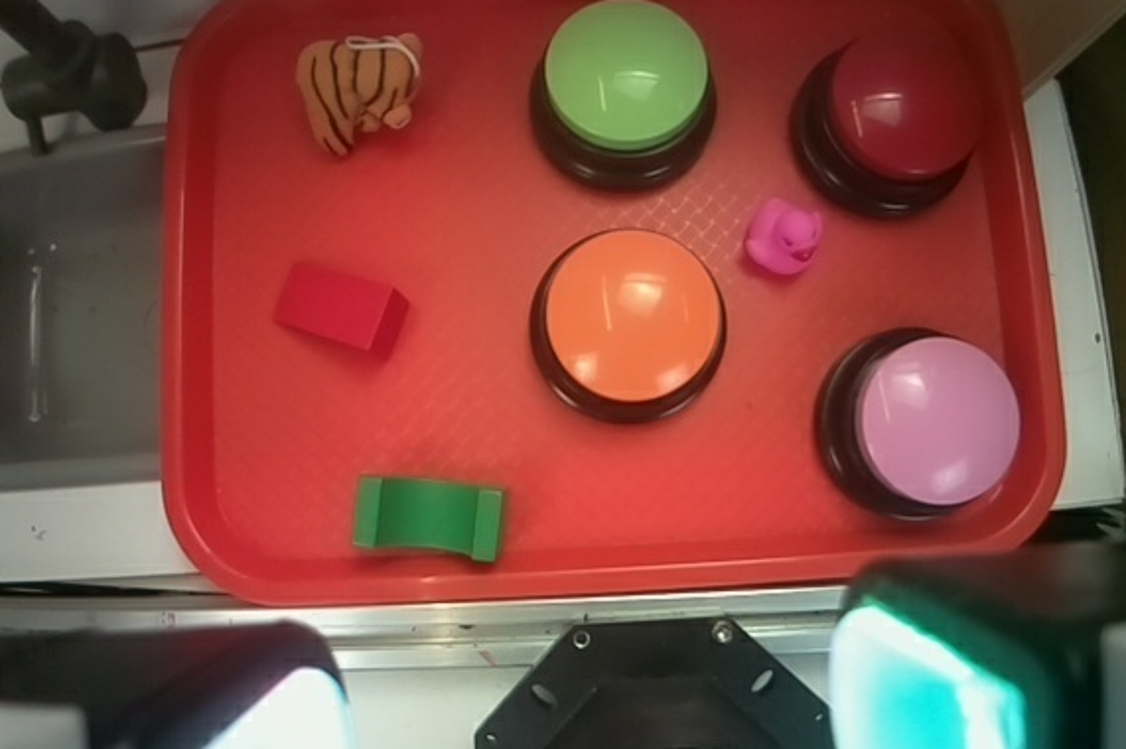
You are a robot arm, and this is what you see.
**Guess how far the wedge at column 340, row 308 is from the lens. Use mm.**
286 millimeters

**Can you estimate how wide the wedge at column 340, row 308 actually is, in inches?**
1.2 inches

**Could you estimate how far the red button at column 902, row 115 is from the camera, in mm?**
277 millimeters

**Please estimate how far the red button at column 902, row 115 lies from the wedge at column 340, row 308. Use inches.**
10.3 inches

